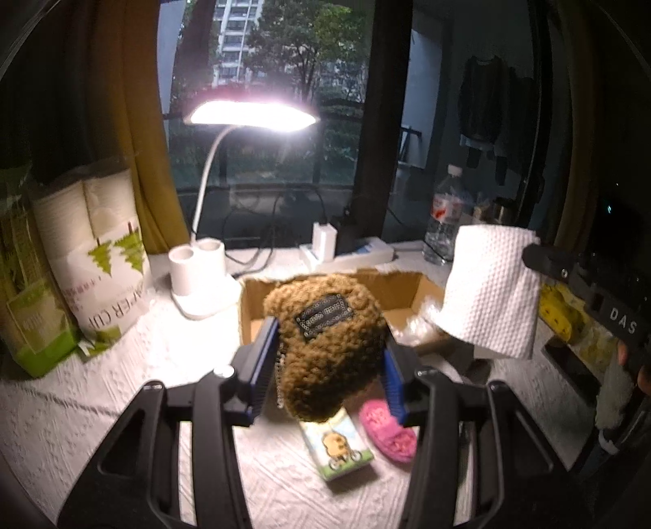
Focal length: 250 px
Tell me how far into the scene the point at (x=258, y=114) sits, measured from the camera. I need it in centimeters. 19.5 cm or so.
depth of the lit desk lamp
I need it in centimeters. It's about 34.4 cm away.
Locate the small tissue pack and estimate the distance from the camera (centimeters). (x=338, y=448), 16.8 cm
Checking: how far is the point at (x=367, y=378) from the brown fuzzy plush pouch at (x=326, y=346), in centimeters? ~2.4 cm
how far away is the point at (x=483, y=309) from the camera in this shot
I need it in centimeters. The camera is 16.6 cm from the point at (x=483, y=309).
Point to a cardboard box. (x=407, y=285)
